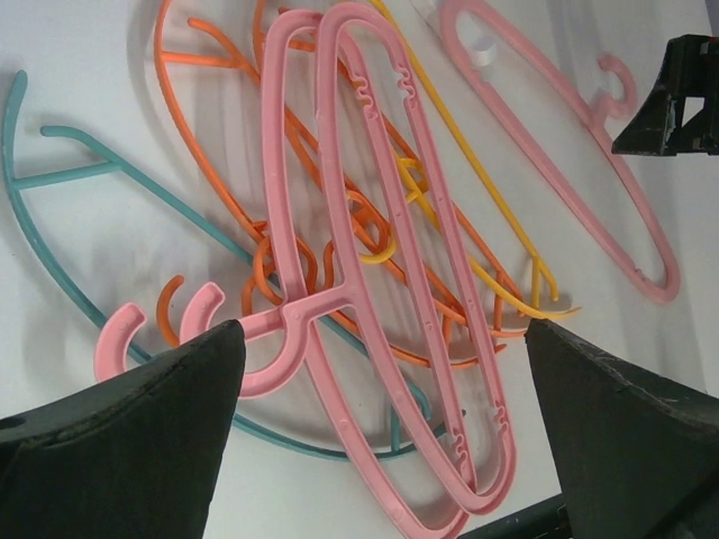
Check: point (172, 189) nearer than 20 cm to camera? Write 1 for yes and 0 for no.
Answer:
0
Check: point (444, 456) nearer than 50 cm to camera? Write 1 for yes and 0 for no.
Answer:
1
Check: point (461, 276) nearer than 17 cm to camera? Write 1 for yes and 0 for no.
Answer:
0
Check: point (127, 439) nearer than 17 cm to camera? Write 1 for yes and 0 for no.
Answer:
1
